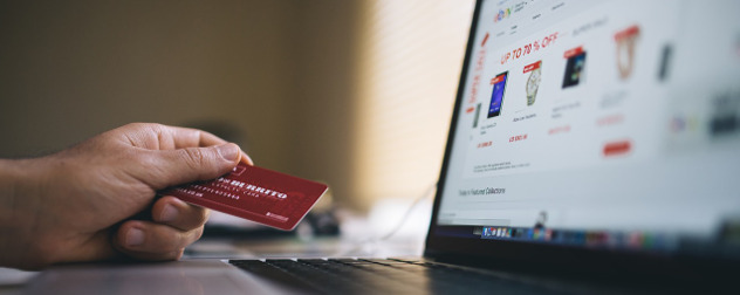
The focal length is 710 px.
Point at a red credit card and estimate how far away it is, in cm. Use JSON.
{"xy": [254, 196], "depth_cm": 37.0}
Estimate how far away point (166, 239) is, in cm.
36.9
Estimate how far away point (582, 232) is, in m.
0.277
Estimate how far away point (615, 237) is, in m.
0.263
